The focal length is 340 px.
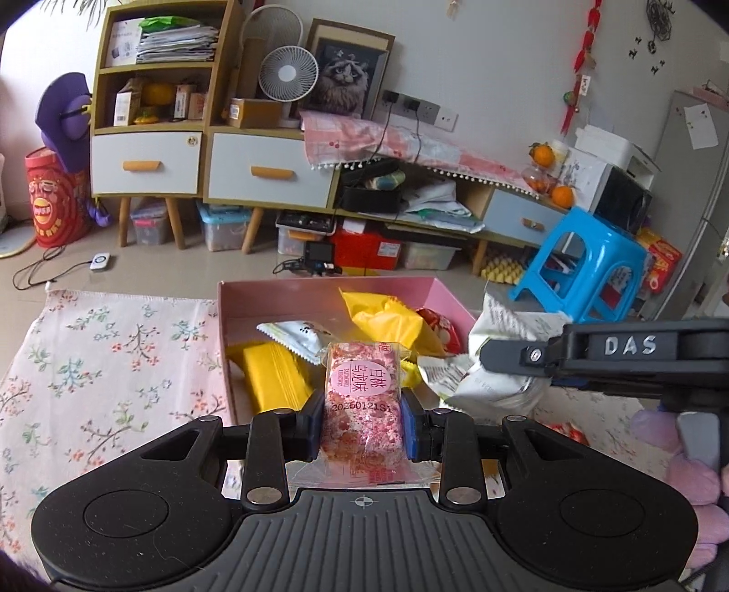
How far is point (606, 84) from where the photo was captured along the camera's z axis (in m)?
1.059

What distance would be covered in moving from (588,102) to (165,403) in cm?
184.8

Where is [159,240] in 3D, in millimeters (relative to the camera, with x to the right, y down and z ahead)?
(-678, -243, 953)

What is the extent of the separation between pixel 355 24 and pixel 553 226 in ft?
3.564

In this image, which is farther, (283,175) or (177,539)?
(283,175)

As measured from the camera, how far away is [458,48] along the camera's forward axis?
0.953 metres

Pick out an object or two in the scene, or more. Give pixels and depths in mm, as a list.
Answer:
- pink open cardboard box [283,301]: 340 mm
- floral tablecloth [114,360]: 244 mm

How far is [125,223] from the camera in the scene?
0.871 metres

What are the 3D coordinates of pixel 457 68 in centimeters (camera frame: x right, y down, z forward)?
(34.8, -93.0, 100.6)

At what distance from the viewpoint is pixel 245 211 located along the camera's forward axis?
1.003 metres

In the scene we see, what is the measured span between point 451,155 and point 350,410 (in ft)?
3.521

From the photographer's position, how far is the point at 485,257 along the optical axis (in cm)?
132.2

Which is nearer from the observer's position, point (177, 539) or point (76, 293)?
point (177, 539)

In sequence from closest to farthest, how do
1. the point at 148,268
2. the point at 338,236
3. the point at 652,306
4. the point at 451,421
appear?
the point at 451,421 < the point at 148,268 < the point at 338,236 < the point at 652,306

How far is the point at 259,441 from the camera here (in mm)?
81

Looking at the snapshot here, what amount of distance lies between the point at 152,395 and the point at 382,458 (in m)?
0.212

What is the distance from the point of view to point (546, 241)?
44.50 inches

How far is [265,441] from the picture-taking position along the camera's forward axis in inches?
3.18
